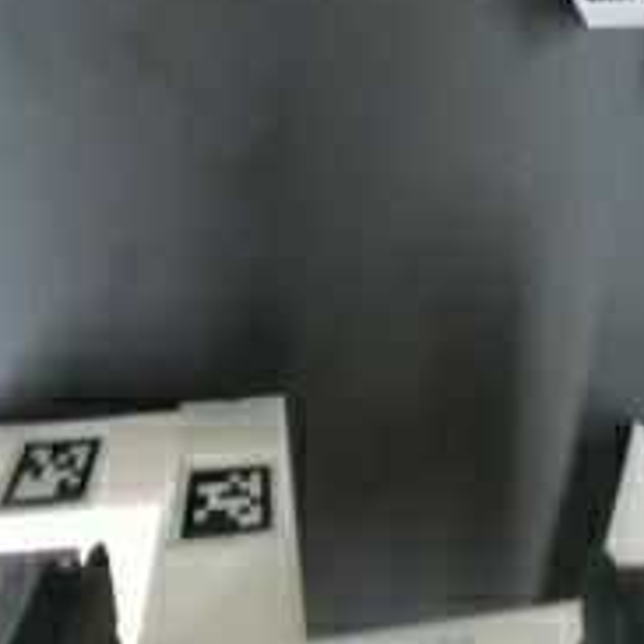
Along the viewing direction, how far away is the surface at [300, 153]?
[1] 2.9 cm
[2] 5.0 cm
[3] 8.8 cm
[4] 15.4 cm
4
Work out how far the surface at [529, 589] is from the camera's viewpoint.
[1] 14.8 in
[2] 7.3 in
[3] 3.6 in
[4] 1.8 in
2
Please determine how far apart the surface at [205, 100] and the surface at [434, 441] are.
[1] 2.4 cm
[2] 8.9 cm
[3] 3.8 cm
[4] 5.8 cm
2
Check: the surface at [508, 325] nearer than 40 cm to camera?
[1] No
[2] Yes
2
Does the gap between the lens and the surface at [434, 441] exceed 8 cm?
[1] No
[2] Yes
2
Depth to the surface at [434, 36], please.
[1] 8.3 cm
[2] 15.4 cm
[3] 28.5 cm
2
